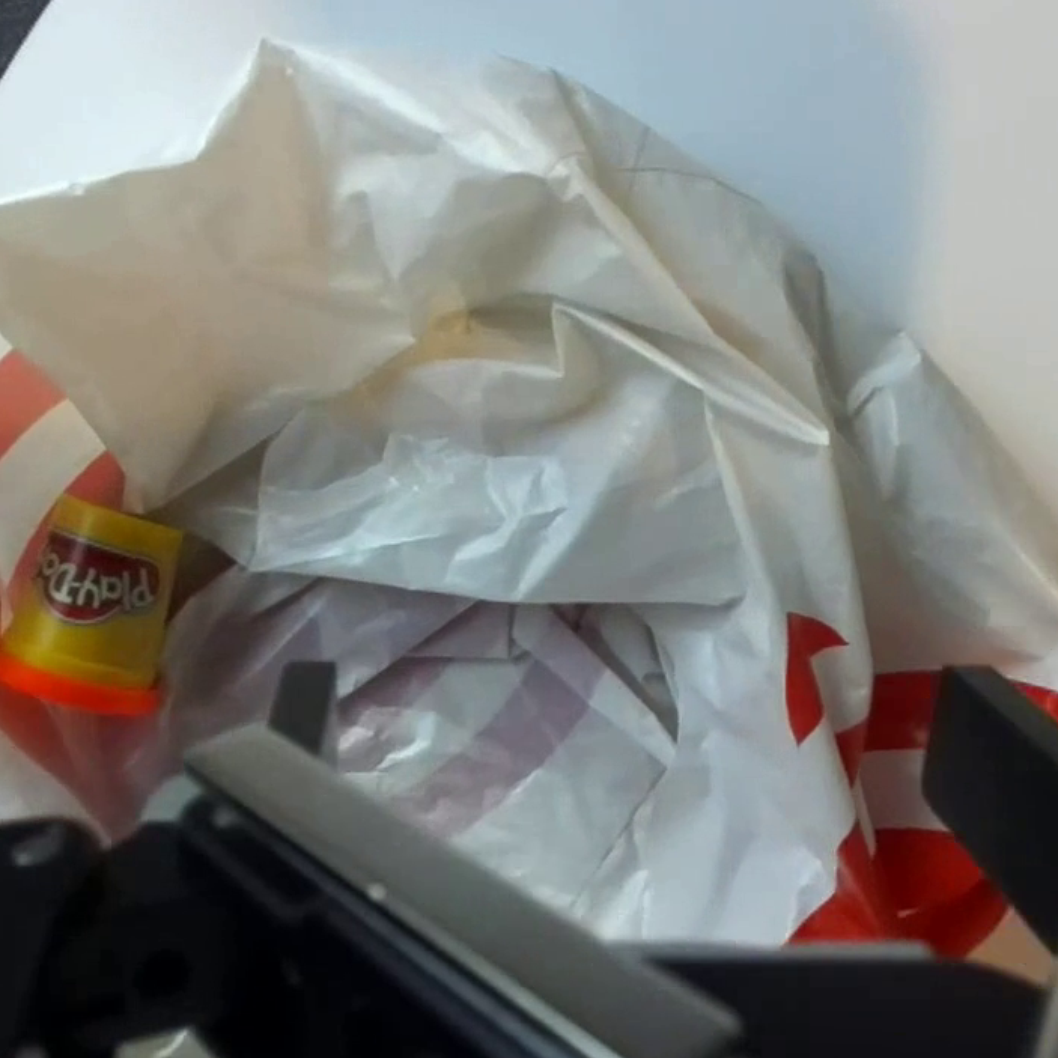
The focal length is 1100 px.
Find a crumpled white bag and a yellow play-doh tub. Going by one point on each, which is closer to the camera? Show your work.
Crumpled white bag: at (425, 197), depth ≈ 26.8 cm
Yellow play-doh tub: at (89, 604), depth ≈ 31.4 cm
Comparison: 26.8 < 31.4
Closer: crumpled white bag
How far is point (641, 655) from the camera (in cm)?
33.6
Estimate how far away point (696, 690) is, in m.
0.32
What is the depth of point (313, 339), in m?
0.30
